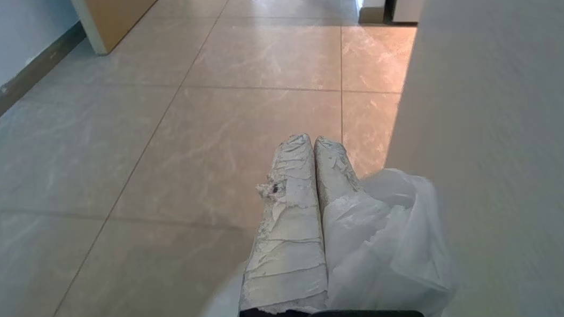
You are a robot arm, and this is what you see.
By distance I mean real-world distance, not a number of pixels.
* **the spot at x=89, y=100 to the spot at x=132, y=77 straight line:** 0.20 m
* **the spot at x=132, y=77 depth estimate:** 1.42 m
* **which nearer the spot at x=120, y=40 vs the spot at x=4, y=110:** The spot at x=4, y=110
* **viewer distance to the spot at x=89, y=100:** 1.31 m
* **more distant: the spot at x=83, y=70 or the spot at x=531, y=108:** The spot at x=83, y=70
